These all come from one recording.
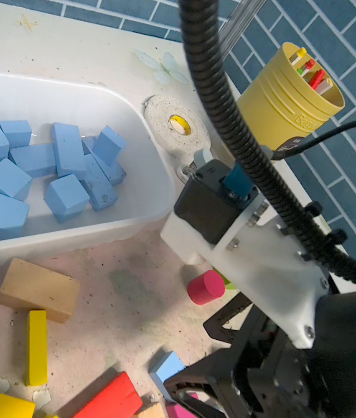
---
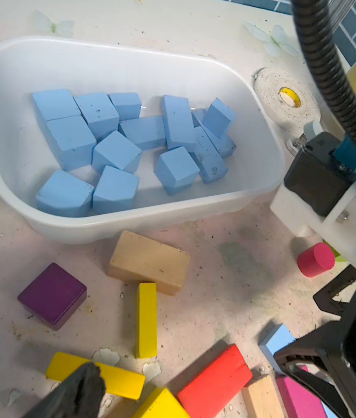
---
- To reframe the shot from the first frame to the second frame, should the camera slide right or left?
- left
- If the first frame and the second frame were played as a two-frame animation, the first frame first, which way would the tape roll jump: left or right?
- right
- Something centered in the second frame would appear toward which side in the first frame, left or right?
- left
